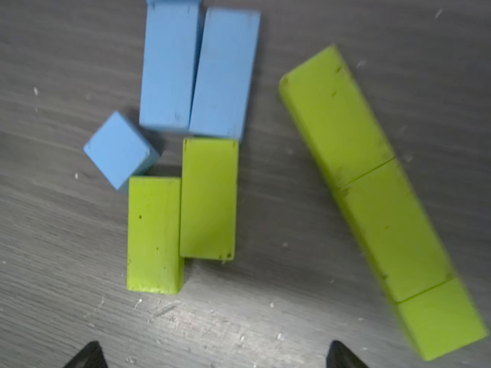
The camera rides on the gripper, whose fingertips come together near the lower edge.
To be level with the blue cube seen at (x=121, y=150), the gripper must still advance 0.079 m.
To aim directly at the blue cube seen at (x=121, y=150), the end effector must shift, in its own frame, up.
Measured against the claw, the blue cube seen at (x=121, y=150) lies left.
